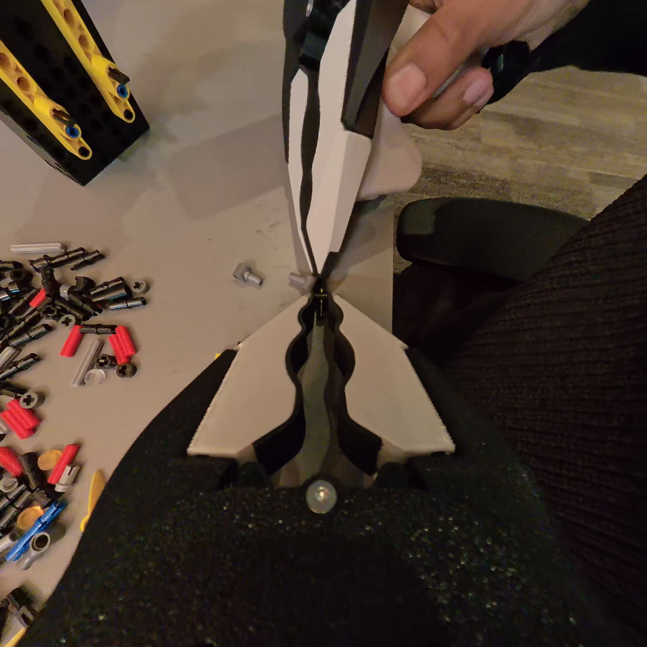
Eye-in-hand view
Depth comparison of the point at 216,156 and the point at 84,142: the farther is the point at 216,156.
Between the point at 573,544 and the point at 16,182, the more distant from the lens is the point at 16,182.
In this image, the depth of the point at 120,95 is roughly 13.4 centimetres.
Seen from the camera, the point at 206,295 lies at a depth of 15.1 centimetres.
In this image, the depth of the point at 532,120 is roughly 124.0 centimetres.
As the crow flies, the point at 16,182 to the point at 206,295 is 12.8 centimetres.
